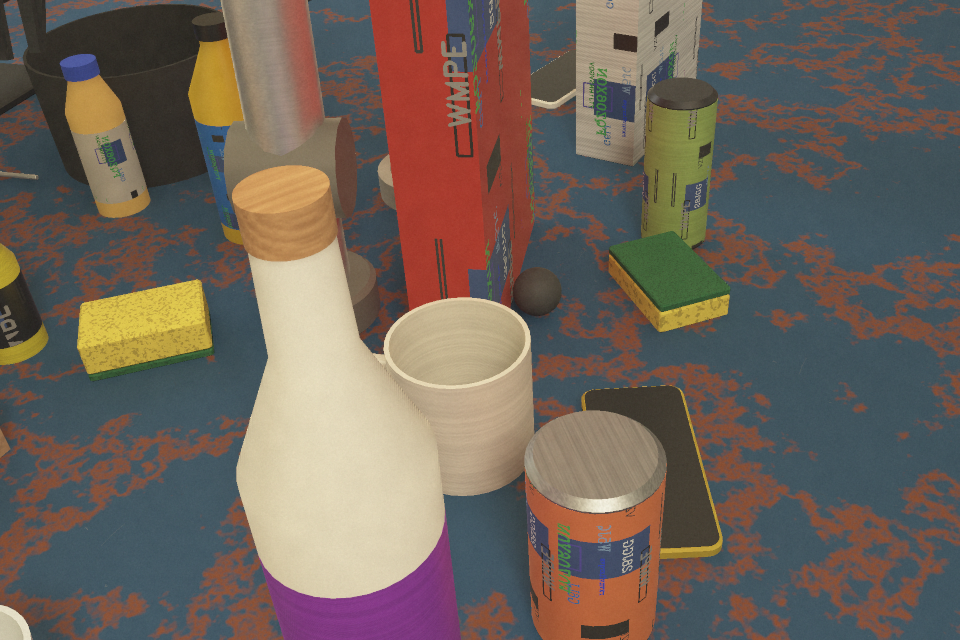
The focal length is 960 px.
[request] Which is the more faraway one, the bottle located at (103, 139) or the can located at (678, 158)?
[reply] bottle
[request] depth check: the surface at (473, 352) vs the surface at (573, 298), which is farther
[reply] surface at (573, 298)
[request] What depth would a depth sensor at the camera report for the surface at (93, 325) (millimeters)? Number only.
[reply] 707
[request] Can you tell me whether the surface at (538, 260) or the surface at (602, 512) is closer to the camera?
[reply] surface at (602, 512)
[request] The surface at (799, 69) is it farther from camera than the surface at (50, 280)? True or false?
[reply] True.
